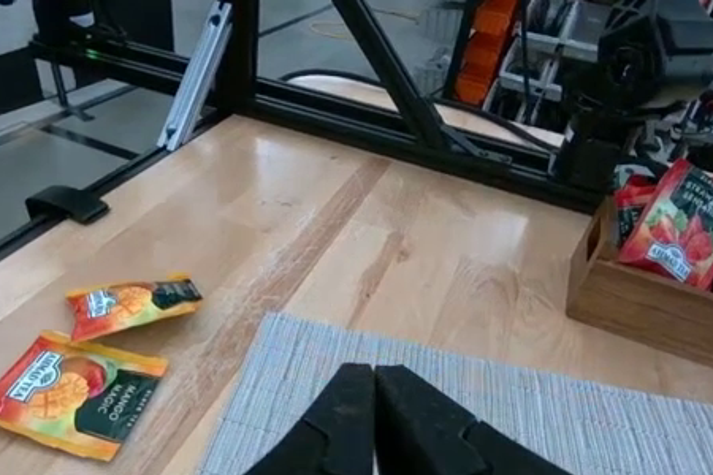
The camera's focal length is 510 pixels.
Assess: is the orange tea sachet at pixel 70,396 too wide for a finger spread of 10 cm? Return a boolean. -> false
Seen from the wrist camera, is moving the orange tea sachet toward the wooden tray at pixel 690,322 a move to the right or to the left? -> right
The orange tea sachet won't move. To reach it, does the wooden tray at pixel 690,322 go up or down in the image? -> down
